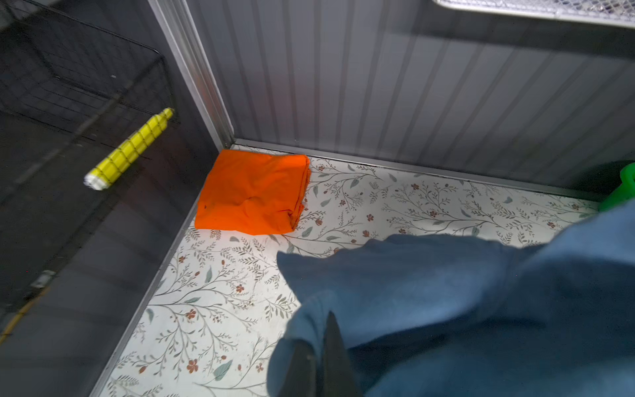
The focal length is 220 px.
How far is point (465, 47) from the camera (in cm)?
38.1
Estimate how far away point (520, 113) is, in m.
0.451
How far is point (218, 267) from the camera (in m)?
0.445
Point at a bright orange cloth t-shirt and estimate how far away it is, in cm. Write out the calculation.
Pixel: (252, 193)
Endpoints: (203, 186), (303, 198)
Apparent size = √((303 − 203)² + (198 − 186)²) = 101 px
Actual size ≈ 22.5 cm
Distance from the camera = focal length × actual size / apparent size = 220 × 22.5 / 101 = 49.0 cm
